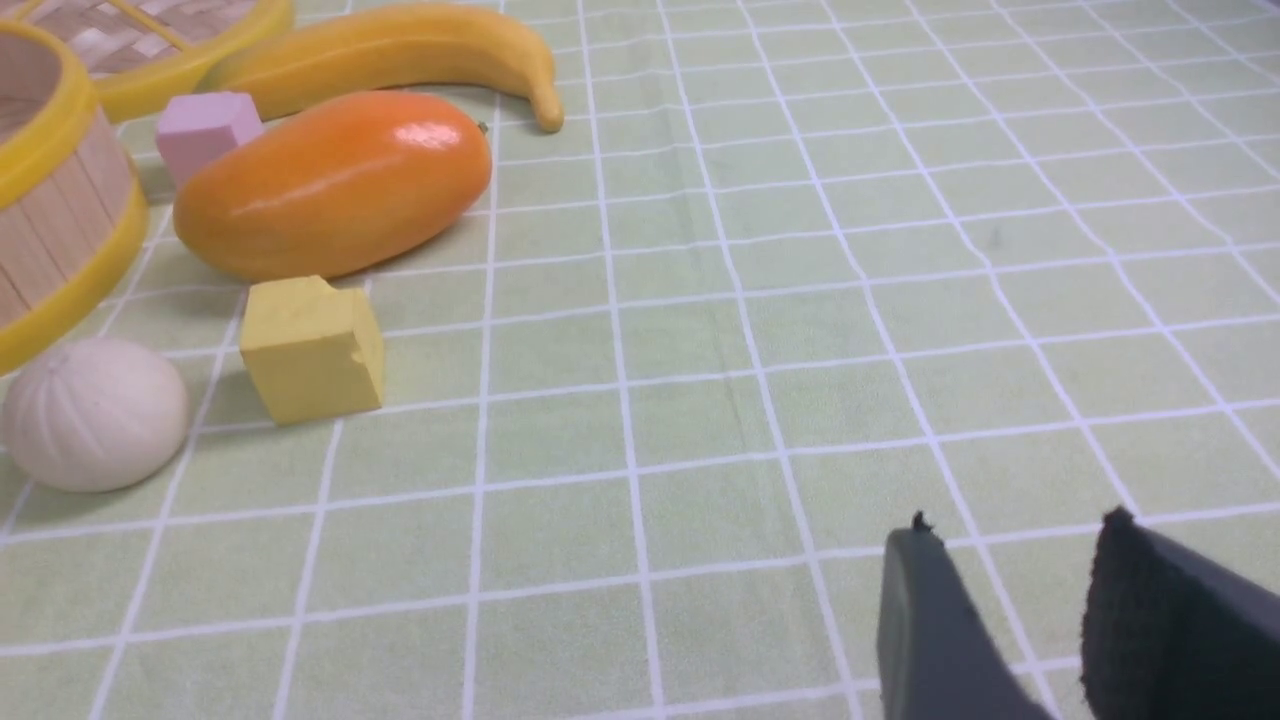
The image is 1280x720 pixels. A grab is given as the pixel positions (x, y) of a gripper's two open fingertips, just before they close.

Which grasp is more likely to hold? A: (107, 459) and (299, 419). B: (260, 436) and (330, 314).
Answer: B

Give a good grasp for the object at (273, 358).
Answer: [[238, 381], [414, 350]]

